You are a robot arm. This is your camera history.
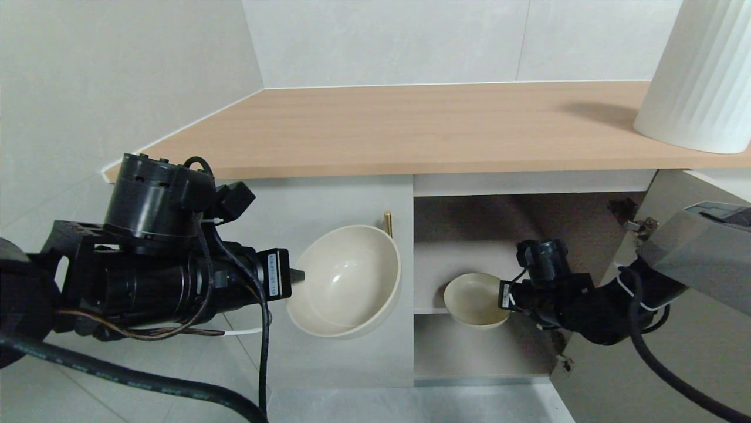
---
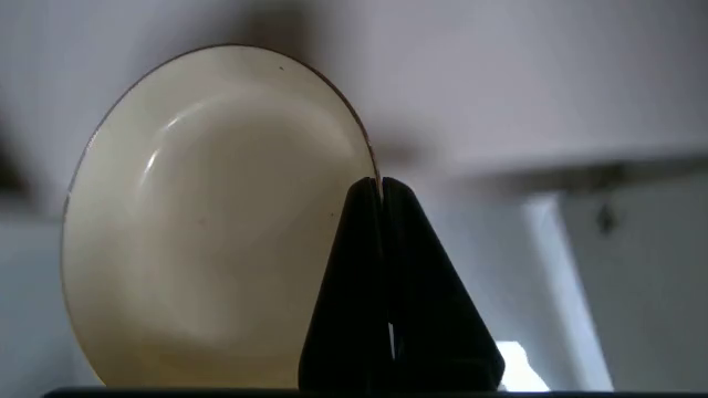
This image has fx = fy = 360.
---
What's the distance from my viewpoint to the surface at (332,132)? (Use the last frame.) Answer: 152 mm
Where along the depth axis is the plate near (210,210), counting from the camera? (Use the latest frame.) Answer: 171 mm
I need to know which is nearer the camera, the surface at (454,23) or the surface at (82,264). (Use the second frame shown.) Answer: the surface at (82,264)
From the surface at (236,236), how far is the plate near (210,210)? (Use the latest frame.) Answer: 18 mm
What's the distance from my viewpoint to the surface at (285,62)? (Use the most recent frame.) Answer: 145 mm
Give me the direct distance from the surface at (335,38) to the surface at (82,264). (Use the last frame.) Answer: 164 mm
